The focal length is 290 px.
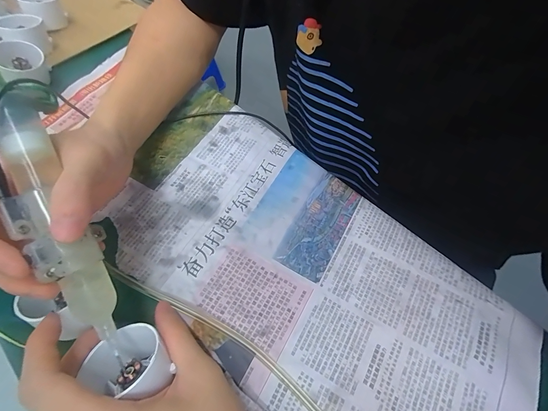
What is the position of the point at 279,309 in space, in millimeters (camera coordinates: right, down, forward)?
(5, 84, 239)

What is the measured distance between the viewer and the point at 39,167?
0.180 metres

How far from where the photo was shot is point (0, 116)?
0.540 feet

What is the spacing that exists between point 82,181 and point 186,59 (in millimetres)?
214

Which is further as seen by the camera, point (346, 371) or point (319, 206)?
point (319, 206)

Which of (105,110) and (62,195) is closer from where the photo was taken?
(62,195)

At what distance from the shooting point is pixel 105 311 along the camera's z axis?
186 millimetres

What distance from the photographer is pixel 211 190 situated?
0.952 feet

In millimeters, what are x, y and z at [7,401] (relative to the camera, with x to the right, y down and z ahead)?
(-187, 138, 208)

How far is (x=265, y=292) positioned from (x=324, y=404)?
8.7 centimetres

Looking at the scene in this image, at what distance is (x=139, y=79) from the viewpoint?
0.918 feet

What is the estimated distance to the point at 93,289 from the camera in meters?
0.181

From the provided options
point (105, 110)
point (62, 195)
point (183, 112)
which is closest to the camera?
point (62, 195)

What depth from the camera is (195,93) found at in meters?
0.358

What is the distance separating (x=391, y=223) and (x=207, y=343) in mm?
189

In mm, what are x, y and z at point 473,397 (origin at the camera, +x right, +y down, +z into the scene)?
(139, 134, 210)

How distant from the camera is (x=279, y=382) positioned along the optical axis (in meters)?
0.216

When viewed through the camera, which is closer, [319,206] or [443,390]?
[443,390]

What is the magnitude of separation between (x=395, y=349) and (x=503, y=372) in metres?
0.074

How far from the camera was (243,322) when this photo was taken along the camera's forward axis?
23.4cm

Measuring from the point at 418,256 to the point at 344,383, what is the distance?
0.121 m

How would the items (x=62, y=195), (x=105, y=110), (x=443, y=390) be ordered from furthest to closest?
1. (x=105, y=110)
2. (x=443, y=390)
3. (x=62, y=195)

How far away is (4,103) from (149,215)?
5.37 inches
